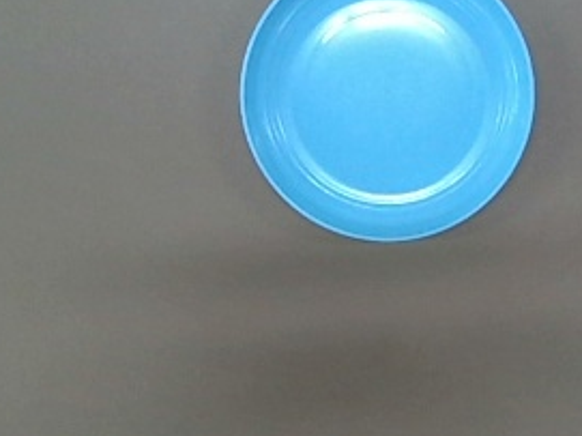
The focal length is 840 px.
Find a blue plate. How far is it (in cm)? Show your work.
Position in the image: (387, 74)
Endpoints: (241, 94), (533, 94)
Size in the image = 533 − 241 = 292 px
Real size ≈ 19.6 cm
Distance = focal length × real size / size in the image = 840 × 19.6 / 292 = 56.4 cm
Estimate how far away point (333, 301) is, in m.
0.604
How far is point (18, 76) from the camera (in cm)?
58.2
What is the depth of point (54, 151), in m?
0.590
